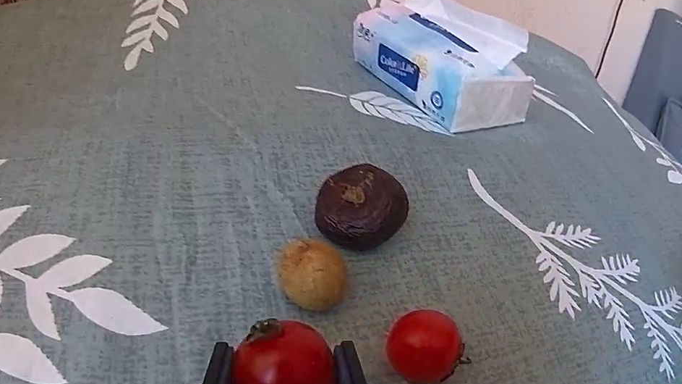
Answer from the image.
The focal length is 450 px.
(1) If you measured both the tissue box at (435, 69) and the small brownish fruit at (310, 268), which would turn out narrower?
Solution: The small brownish fruit.
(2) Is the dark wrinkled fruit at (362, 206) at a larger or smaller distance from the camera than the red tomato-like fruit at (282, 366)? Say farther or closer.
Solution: Farther.
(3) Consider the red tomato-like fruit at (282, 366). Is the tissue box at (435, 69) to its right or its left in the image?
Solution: Right.
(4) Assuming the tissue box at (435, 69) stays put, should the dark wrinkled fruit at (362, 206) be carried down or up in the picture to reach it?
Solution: Up.
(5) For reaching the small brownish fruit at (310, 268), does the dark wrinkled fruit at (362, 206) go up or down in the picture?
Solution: Down.
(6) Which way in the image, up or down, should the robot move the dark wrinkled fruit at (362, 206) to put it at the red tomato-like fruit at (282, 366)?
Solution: Down.
